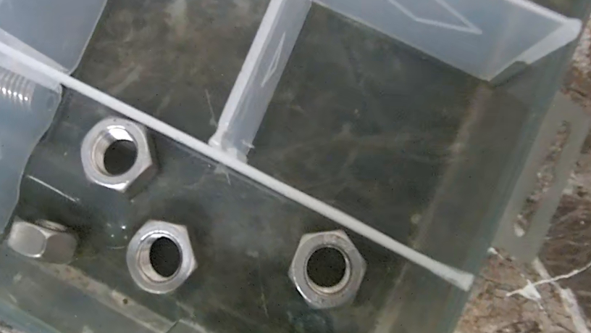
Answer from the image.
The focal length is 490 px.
how wide would u say the hex nut at x=329, y=291 is
(Unit: cm) Return JSON.
=> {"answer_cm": 2.6}
Report the depth value at the hex nut at x=329, y=291. (Unit: cm) Return JSON.
=> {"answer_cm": 17.1}
